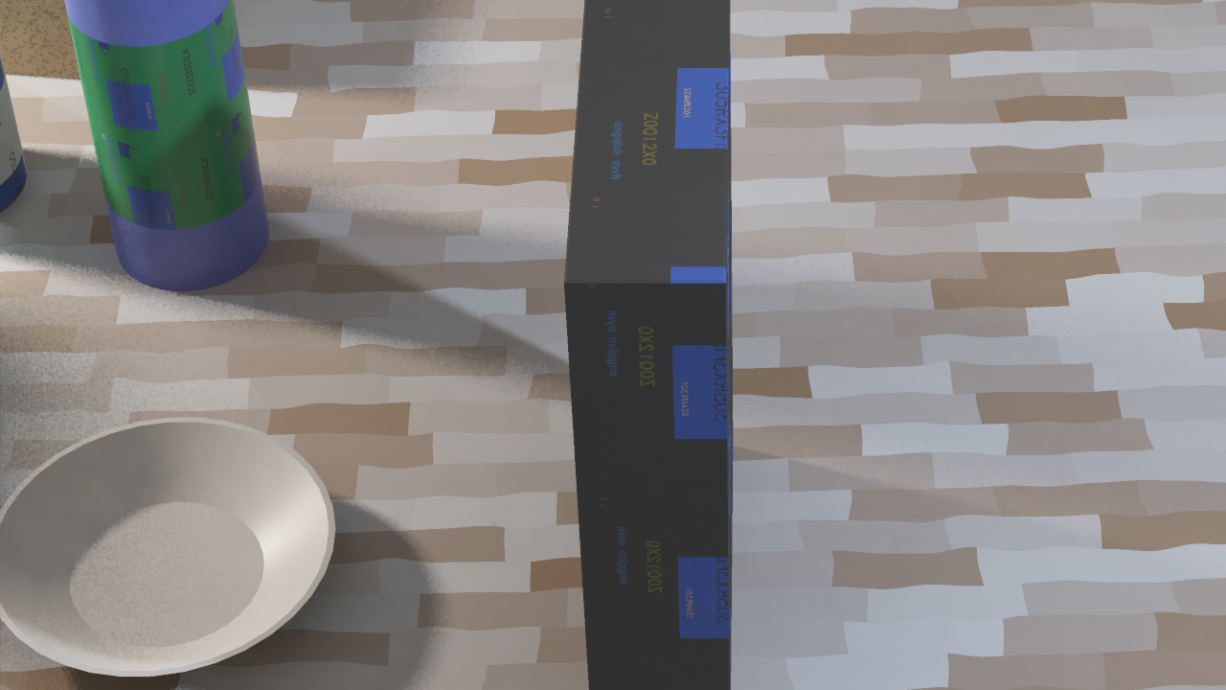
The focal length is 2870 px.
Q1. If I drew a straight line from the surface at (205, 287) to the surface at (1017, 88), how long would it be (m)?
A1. ~0.4 m

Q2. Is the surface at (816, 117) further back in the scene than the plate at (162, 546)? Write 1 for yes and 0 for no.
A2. 1

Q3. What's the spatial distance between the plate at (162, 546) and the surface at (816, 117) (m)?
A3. ~0.4 m

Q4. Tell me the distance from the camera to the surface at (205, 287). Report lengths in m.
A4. ~1.4 m

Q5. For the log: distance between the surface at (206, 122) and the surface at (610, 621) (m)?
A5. ~0.4 m

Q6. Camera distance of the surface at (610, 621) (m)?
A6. ~1.1 m

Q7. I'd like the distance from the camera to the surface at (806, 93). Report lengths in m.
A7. ~1.5 m

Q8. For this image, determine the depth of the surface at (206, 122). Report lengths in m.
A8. ~1.3 m

